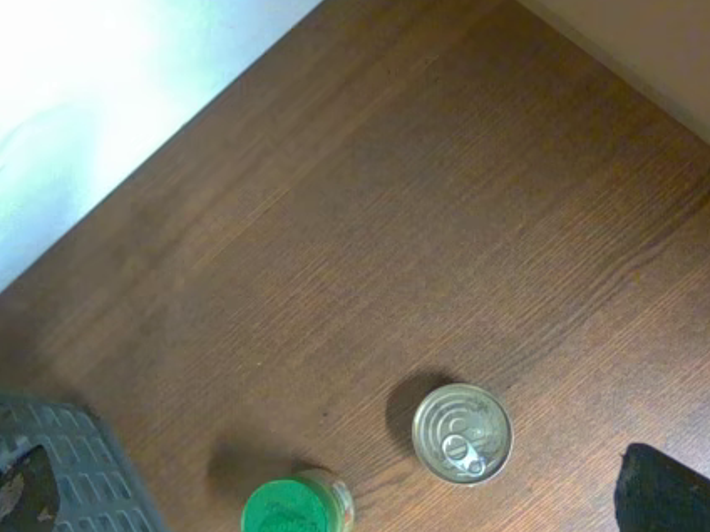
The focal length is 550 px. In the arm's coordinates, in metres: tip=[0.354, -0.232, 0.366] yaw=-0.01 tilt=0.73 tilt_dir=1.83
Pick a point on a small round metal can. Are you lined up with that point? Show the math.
Small round metal can: pixel (461, 434)
Spot straight below the gripper: (444, 435)
Error right in the picture ≈ 0.012 m
Error up in the picture ≈ 0.000 m
Picture right, in the arm's axes = (cos(yaw), sin(yaw)) = (cos(-0.01), sin(-0.01)) = (1.000, -0.010)
Picture up, in the arm's axes = (-sin(yaw), cos(yaw)) = (0.010, 1.000)
Move = error right × picture right + error up × picture up = 0.012 × (1.000, -0.010) + 0.000 × (0.010, 1.000) = (0.012, 0.000) m
Target = tip + move = (0.354, -0.232) + (0.012, 0.000) = (0.366, -0.232) m
Length of the move = √(0.012² + 0.000²) = 0.012 m
Lined up (within 0.02 m)? 0.012 < 0.02, so yes
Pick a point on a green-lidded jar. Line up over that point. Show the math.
Green-lidded jar: pixel (292, 524)
Spot straight below the gripper: (444, 435)
Error right in the picture ≈ -0.104 m
Error up in the picture ≈ -0.061 m
Picture right, in the arm's axes = (cos(yaw), sin(yaw)) = (cos(-0.01), sin(-0.01)) = (1.000, -0.010)
Picture up, in the arm's axes = (-sin(yaw), cos(yaw)) = (0.010, 1.000)
Move = error right × picture right + error up × picture up = -0.104 × (1.000, -0.010) + (-0.061) × (0.010, 1.000) = (-0.105, -0.060) m
Target = tip + move = (0.354, -0.232) + (-0.105, -0.060) = (0.249, -0.292) m
Length of the move = √((-0.105)² + (-0.060)²) = 0.121 m
Lined up to begin with (within 0.02 m)? 0.121 ≥ 0.02, so no
